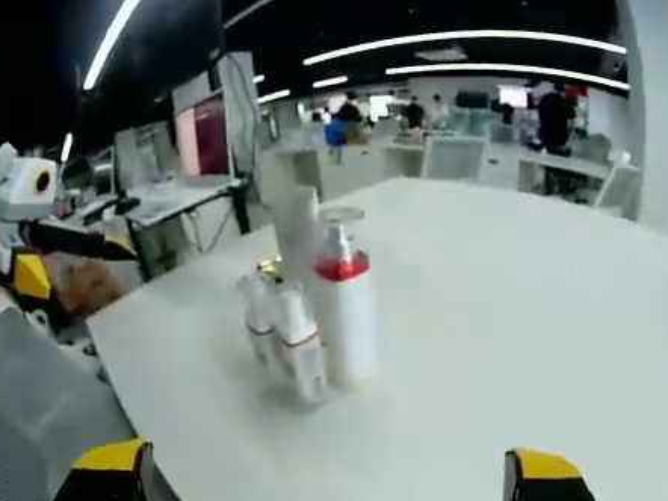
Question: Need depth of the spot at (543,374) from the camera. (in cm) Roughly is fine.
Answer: 26 cm

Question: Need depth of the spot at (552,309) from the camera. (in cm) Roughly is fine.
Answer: 35 cm

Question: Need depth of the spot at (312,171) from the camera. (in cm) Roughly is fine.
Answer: 370 cm

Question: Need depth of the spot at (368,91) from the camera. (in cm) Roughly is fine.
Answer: 471 cm

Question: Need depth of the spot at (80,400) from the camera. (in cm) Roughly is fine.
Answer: 23 cm

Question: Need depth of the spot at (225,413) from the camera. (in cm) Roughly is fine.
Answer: 26 cm

